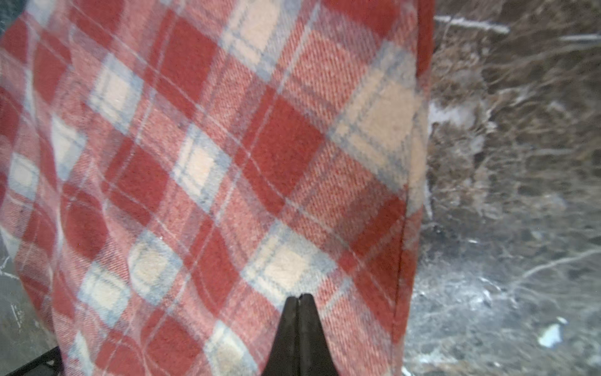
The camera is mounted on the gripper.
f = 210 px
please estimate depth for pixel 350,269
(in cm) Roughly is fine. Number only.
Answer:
12
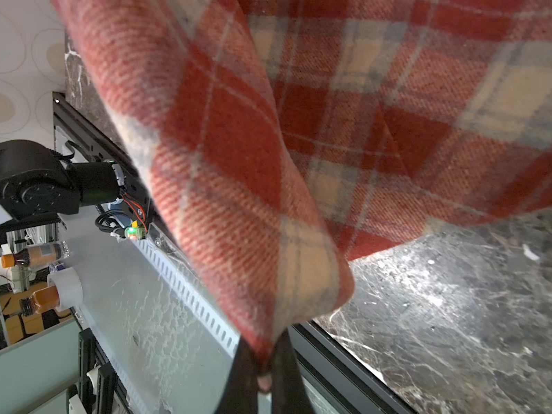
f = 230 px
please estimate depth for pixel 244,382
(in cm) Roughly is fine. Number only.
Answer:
6
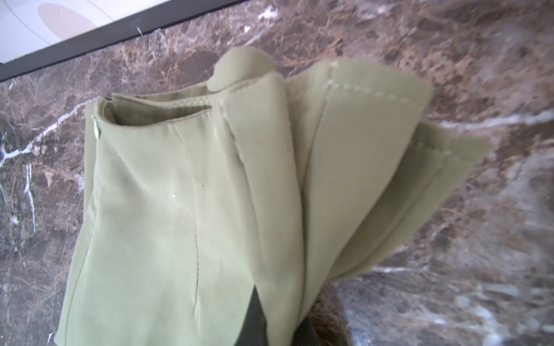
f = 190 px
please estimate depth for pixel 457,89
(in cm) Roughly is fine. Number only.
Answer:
9
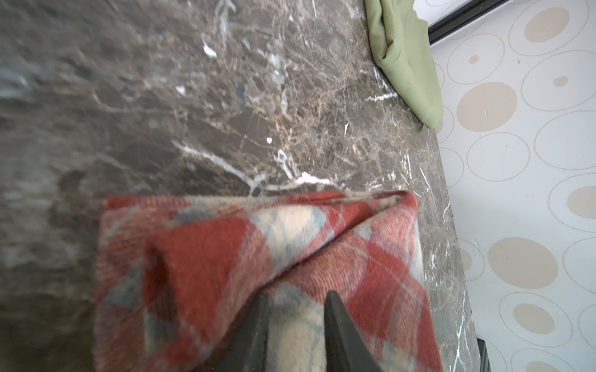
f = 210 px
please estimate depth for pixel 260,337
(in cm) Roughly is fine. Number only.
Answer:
7
